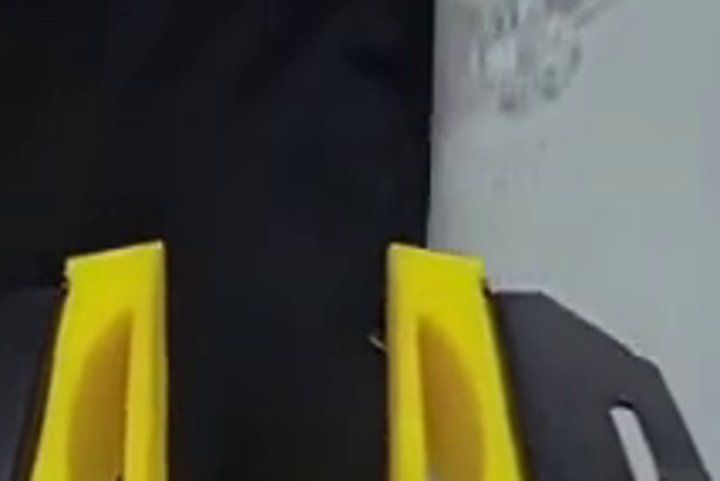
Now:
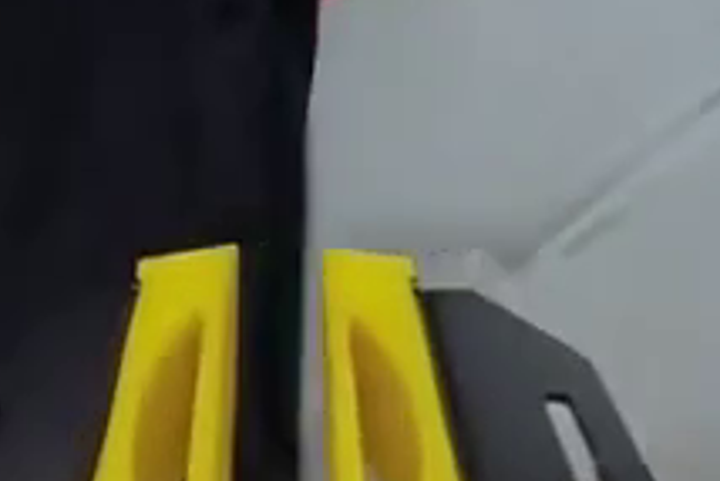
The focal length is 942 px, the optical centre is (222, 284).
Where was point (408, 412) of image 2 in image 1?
moved
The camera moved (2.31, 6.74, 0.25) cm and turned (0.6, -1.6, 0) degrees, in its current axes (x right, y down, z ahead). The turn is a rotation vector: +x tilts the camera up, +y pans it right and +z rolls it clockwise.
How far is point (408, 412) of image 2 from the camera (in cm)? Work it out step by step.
Same point in image 1: it moved, so can't triangulate
Depth ≈ 9.3 cm
